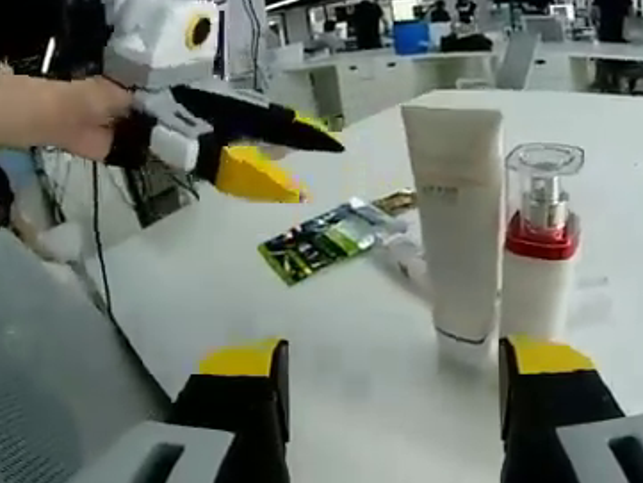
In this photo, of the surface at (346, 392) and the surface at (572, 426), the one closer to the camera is the surface at (572, 426).
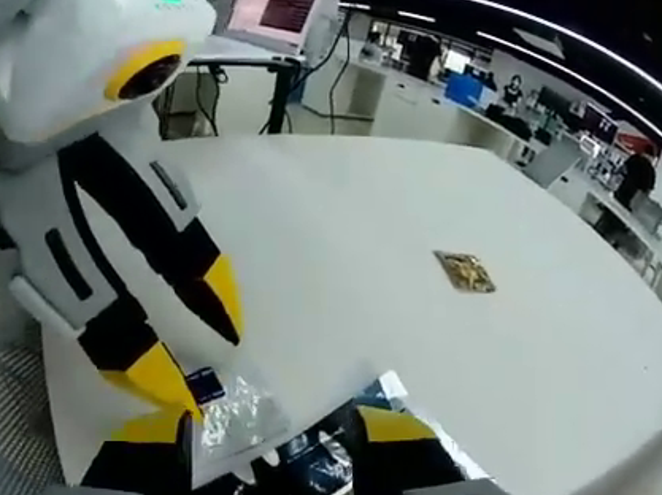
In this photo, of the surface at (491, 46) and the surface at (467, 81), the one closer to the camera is the surface at (467, 81).
